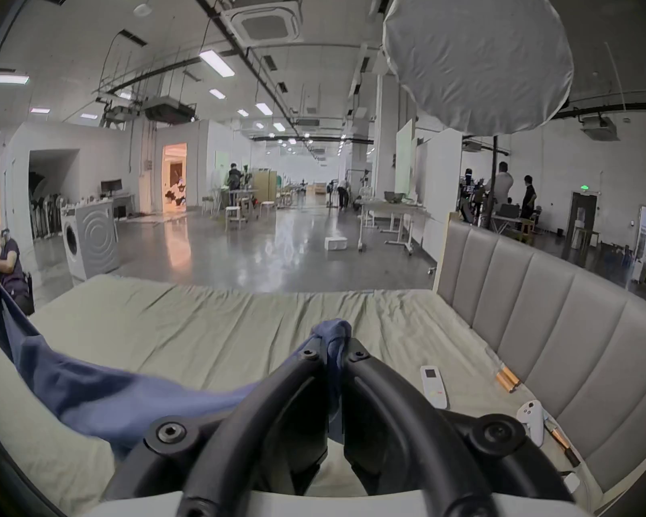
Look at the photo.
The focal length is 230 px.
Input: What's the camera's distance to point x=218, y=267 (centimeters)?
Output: 259.0cm
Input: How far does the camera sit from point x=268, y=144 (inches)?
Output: 265.3in
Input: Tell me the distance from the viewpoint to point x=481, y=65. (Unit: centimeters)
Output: 52.5cm
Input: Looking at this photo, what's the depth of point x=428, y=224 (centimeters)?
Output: 309.6cm
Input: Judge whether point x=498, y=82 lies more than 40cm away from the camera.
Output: yep
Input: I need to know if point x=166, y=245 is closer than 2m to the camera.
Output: nope
